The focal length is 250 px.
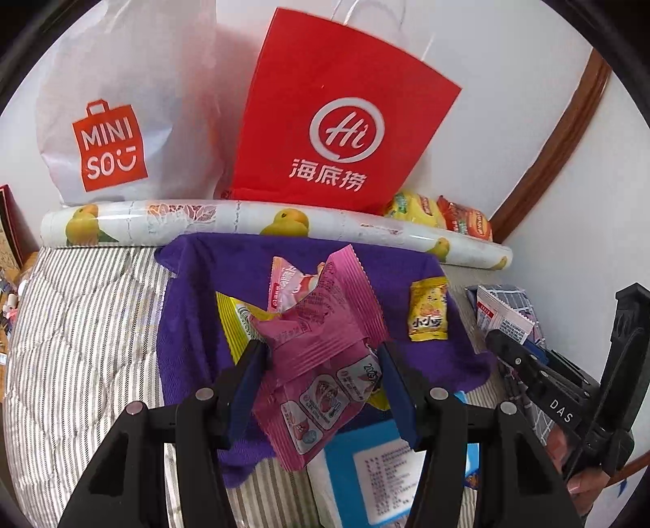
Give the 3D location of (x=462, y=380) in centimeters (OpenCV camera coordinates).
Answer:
(16.6, 11.6, 24.3)

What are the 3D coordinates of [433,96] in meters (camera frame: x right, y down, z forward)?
(0.128, -0.211, 0.203)

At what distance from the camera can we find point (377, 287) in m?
0.321

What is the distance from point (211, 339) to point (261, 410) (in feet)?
0.378

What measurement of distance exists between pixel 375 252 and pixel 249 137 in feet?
0.692

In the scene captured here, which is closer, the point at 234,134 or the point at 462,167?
the point at 234,134

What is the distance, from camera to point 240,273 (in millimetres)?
257

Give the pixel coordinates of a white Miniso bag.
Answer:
(118, 122)

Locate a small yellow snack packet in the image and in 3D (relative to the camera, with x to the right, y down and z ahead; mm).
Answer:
(429, 311), at (133, 36, 285)

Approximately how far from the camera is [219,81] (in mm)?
197

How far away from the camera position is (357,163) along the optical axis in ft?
0.902

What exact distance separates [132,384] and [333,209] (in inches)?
11.24

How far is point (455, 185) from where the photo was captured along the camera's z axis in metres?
0.480

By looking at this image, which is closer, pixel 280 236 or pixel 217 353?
pixel 217 353

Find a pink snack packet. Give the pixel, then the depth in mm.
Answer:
(321,353), 111 mm

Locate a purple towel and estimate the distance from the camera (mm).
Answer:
(191, 309), 189 mm

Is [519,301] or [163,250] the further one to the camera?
[519,301]

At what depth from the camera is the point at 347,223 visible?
29.2 cm

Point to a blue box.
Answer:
[386, 467]

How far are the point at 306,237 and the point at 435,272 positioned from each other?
19.6 centimetres

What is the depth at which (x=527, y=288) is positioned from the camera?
20.45 inches

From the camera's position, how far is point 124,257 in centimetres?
22.4

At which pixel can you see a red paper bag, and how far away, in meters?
(337, 118), 0.222 meters
